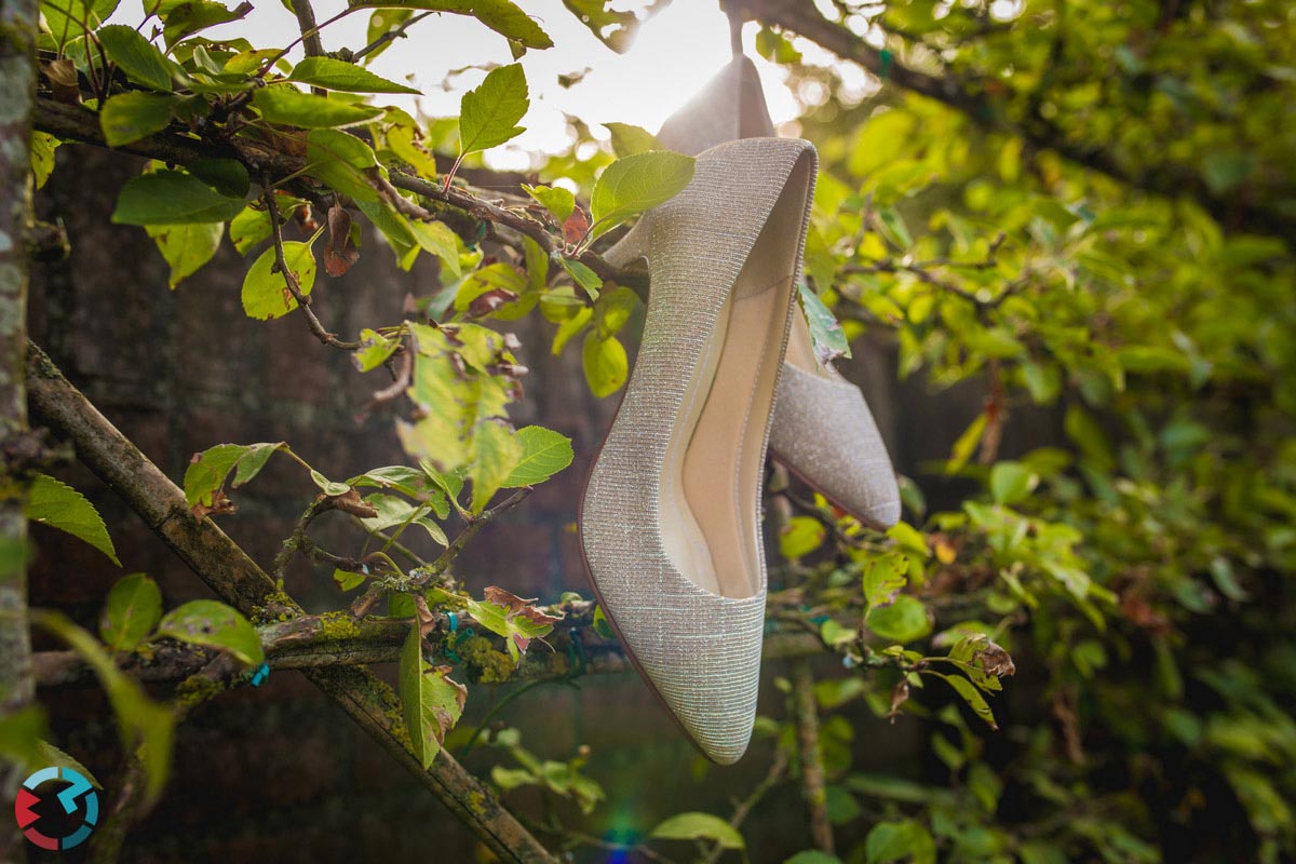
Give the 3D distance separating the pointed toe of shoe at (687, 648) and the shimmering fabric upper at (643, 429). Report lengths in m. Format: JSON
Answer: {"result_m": 0.075}
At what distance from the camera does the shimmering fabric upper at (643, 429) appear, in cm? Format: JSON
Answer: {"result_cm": 28.3}
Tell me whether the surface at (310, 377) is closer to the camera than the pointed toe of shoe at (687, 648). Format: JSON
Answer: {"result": false}
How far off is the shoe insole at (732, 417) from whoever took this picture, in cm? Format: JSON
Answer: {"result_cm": 35.0}
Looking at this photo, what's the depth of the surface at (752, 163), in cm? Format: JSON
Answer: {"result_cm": 29.6}
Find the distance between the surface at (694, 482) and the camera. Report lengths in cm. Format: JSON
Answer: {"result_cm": 35.6}
